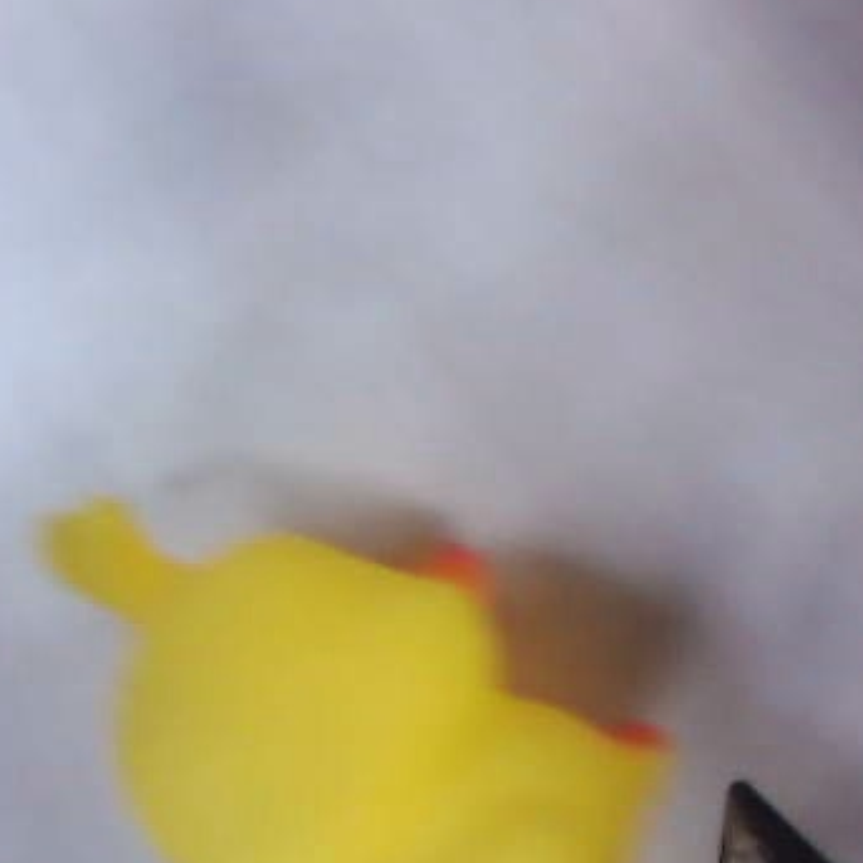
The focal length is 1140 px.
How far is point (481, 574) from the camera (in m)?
0.129
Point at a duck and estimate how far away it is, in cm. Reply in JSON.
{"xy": [348, 753], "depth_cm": 9.8}
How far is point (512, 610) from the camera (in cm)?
12.8
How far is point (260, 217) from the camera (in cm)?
14.0
